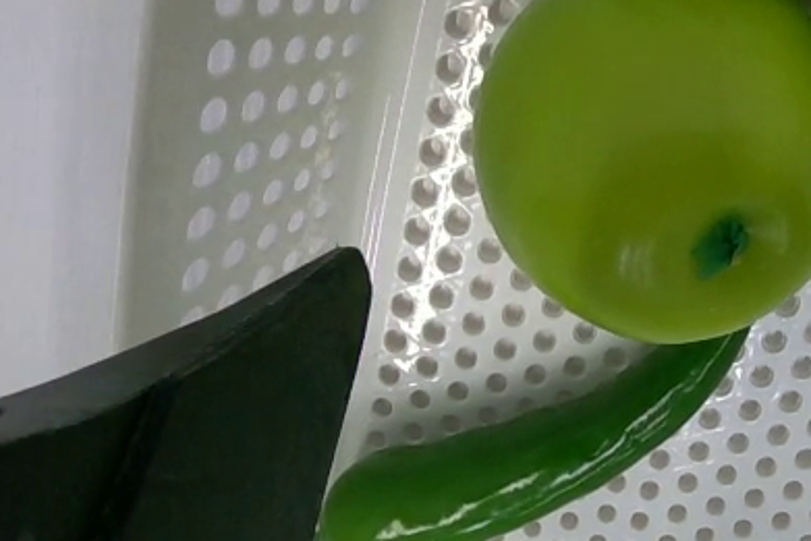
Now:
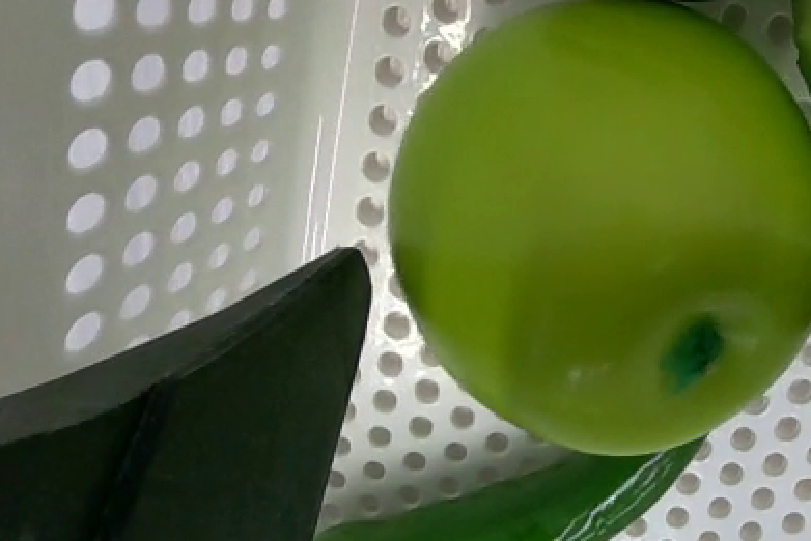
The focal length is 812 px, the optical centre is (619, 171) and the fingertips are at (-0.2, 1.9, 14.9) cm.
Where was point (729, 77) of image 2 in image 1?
[771, 13]
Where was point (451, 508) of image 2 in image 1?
[489, 433]
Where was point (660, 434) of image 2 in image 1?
[693, 321]
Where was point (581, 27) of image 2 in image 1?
out of view
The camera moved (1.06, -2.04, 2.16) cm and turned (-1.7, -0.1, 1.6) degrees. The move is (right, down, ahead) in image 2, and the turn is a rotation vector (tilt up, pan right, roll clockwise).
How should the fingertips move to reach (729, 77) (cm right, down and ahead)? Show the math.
Match in image 1: (771, 13)
Lens distortion: small
Corrected for the turn = (771, 13) rotated by (1.7, 0.1, -1.6) degrees = (769, -16)
Parallax in y = -16 - 77 = -93 px
Pixels from centre = -16 - 171 = -187 px
Depth = (focal length · move down - pixels from centre · move ahead) / parallax = (812 · (-2.04) - (-187) · 2.16) / (-93) = (-1656.48 - (-403.92)) / (-93) = -1252.56 / (-93) = 13.5 cm
Right of the camera = (x - centre x) · depth / focal length = (729 - 619) · 13.5 / 812 = 1.8 cm
Down from the camera = (y - centre y) · depth / focal length = (77 - 171) · 13.5 / 812 = -1.6 cm
Offset = (right, down, depth) - fingertips = (1.8, -1.6, 13.5) - (-0.2, 1.9, 14.9) = (2.0, -3.5, -1.4) cm
Is that point where the fingertips would close? no
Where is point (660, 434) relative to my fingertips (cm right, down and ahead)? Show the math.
Match in image 1: (693, 321)
Lens distortion: small
Corrected for the turn = (693, 321) rotated by (1.7, 0.1, -1.6) degrees = (698, 294)
Parallax in y = 294 - 434 = -140 px
Pixels from centre = 294 - 171 = 123 px
Depth = (focal length · move down - pixels from centre · move ahead) / parallax = (812 · (-2.04) - 123 · 2.16) / (-140) = (-1656.48 - 265.68) / (-140) = -1922.16 / (-140) = 13.7 cm
Right of the camera = (x - centre x) · depth / focal length = (660 - 619) · 13.7 / 812 = 0.7 cm
Down from the camera = (y - centre y) · depth / focal length = (434 - 171) · 13.7 / 812 = 4.4 cm
Offset = (right, down, depth) - fingertips = (0.7, 4.4, 13.7) - (-0.2, 1.9, 14.9) = (0.9, 2.5, -1.2) cm
Is that point where the fingertips would close? maybe
